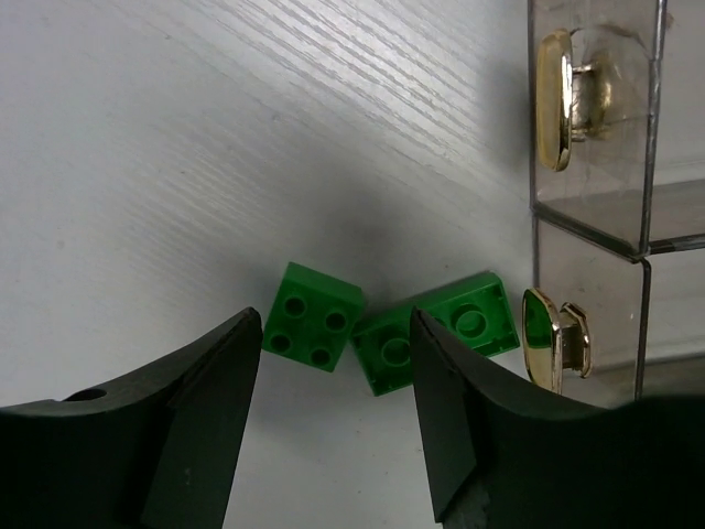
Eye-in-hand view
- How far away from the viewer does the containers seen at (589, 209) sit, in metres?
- 0.127 metres.
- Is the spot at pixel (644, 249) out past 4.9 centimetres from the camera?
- Yes.
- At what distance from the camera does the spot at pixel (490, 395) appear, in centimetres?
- 7.7 centimetres.
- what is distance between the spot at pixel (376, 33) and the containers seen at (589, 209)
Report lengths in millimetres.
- 92 millimetres.
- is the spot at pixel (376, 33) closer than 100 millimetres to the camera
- No.
